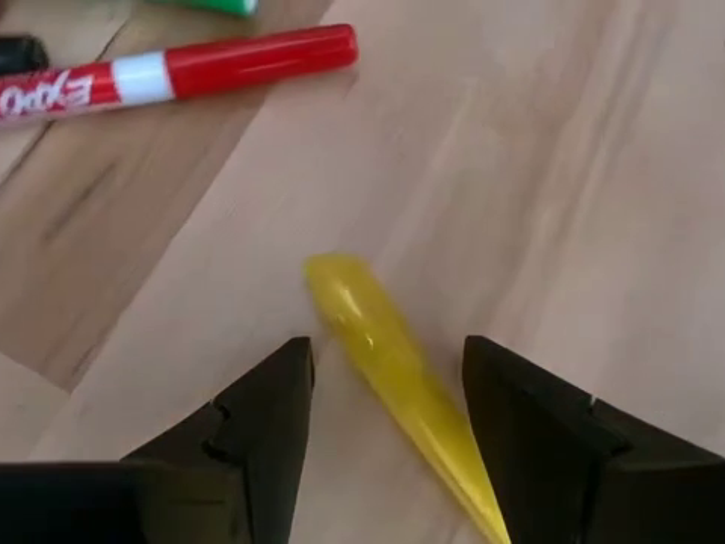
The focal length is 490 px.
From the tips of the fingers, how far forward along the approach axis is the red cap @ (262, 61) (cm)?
3.2 cm

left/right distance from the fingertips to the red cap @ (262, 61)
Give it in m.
left 0.031 m

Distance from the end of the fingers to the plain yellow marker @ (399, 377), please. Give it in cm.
0.5 cm

